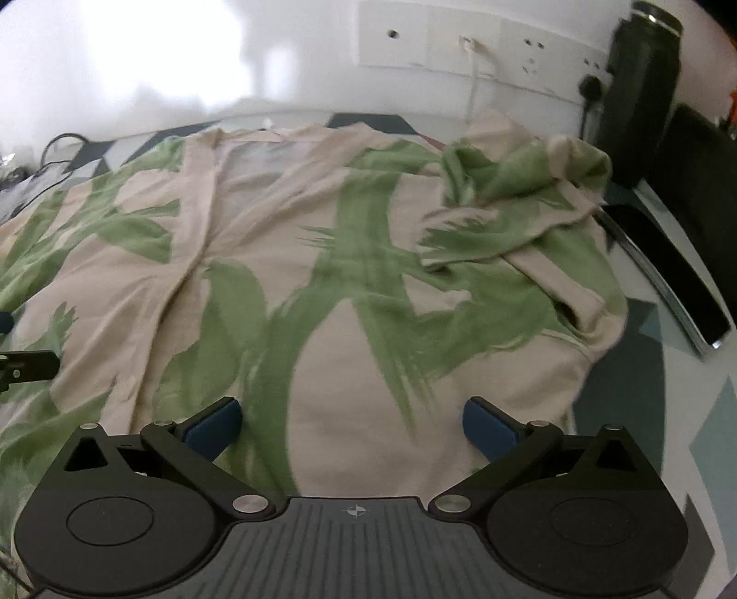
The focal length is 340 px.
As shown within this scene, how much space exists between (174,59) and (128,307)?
372 millimetres

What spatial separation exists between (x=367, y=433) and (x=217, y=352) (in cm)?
8.7

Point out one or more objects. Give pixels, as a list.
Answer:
- dark bottle (640,69)

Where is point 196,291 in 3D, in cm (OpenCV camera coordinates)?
(-9.4, -1.6, 19.3)

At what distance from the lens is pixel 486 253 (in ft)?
0.65

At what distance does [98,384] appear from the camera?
15.8 cm

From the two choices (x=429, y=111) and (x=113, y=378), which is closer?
(x=113, y=378)

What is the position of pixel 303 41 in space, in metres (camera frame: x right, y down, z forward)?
(-0.058, -0.328, 0.309)

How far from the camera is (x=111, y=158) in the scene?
0.37 metres

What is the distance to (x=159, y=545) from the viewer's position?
4.1cm

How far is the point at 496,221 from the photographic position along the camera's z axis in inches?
8.51

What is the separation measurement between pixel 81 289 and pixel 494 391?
0.28m

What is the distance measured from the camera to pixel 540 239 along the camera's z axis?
20.3 centimetres

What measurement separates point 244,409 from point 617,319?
223 mm

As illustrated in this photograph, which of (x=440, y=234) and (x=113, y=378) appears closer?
(x=113, y=378)

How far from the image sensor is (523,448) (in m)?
0.08

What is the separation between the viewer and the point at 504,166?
0.23m
